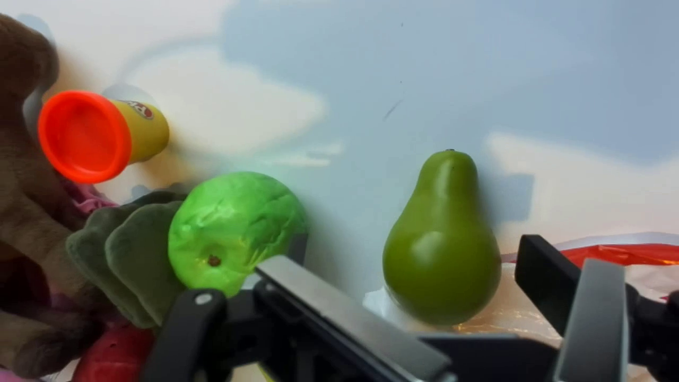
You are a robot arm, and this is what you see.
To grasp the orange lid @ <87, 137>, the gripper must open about 0.053 m.
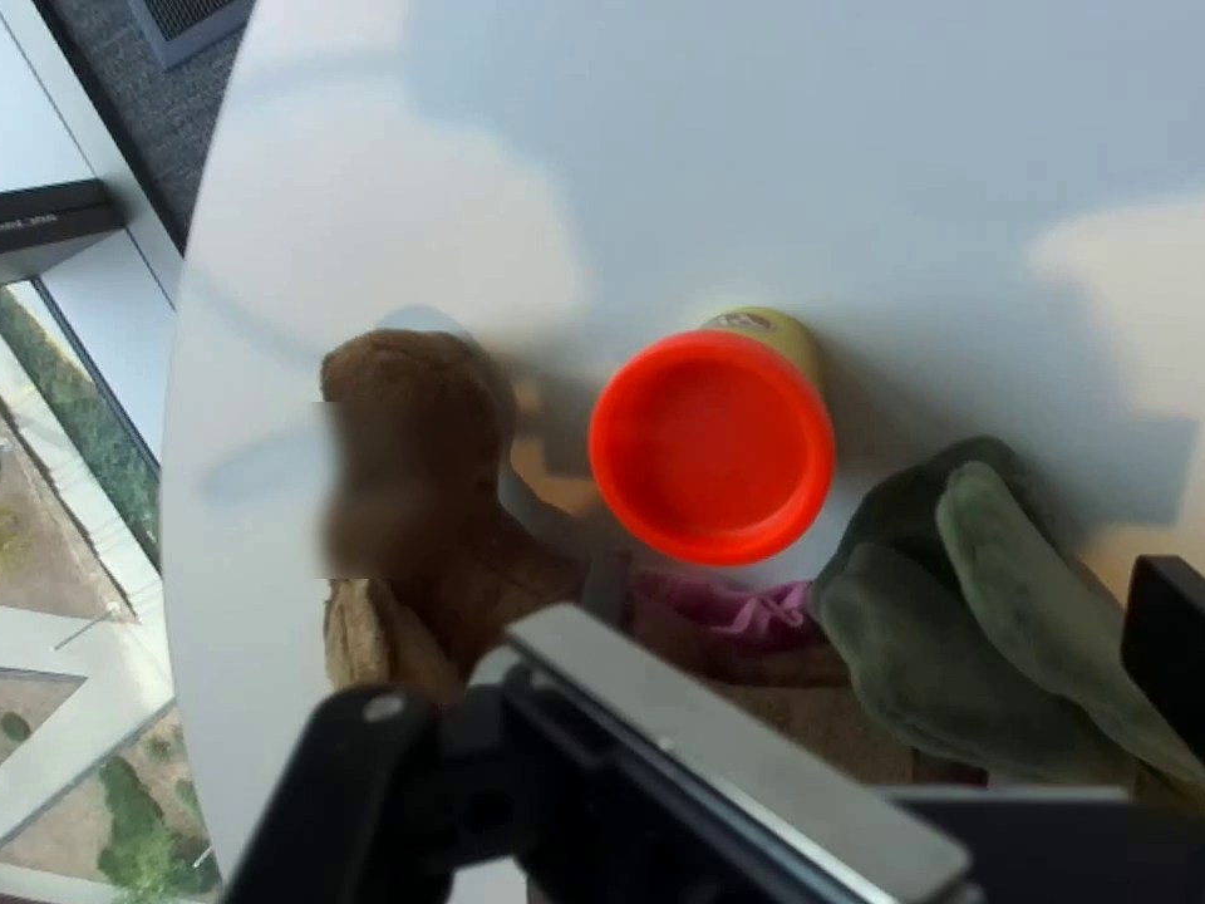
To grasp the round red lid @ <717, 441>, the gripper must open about 0.052 m.
